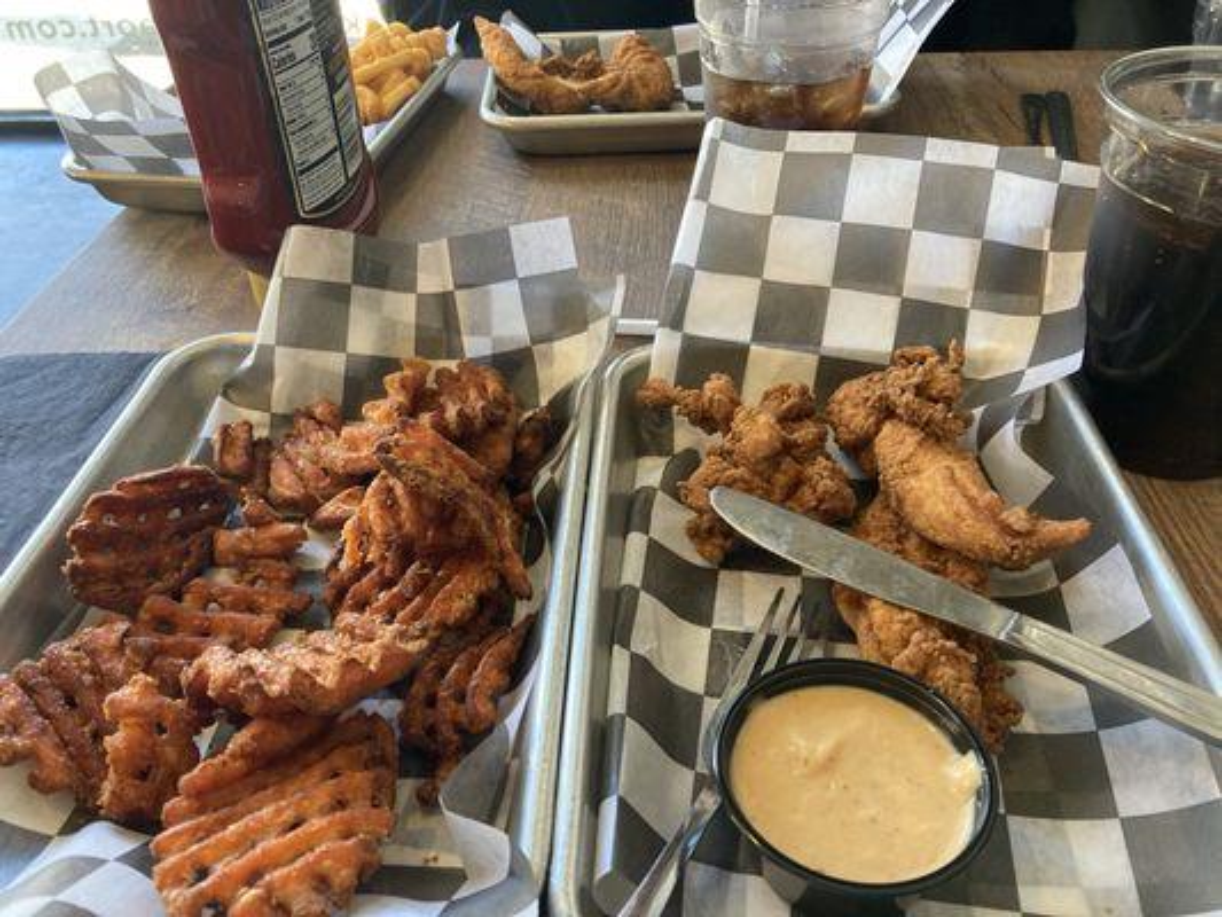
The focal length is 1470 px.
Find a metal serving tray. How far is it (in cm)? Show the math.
Location: (604, 124)
Edges: (480, 115), (888, 111)
Size in pixels = sqrt((888 - 480)^2 + (115 - 111)^2) = 408 px
Actual size ≈ 21.1 cm
Distance = focal length * actual size / size in pixels = 1470 * 21.1 / 408 = 76.0 cm
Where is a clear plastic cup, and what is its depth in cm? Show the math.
Location: (1161, 267)
Edges: (1156, 473), (1161, 51)
Size in pixels = sqrt((1161 - 1156)^2 + (473 - 51)^2) = 422 px
Actual size ≈ 14.7 cm
Distance = focal length * actual size / size in pixels = 1470 * 14.7 / 422 = 51.2 cm
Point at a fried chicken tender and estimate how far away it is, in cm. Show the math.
Location: (934, 461)
Edges: (863, 377), (1030, 565)
Size in pixels = sqrt((1030 - 863)^2 + (565 - 377)^2) = 251 px
Actual size ≈ 8.8 cm
Distance = focal length * actual size / size in pixels = 1470 * 8.8 / 251 = 51.5 cm
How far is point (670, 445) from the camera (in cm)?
56.3
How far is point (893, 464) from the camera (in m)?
0.517
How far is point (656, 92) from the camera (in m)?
0.775
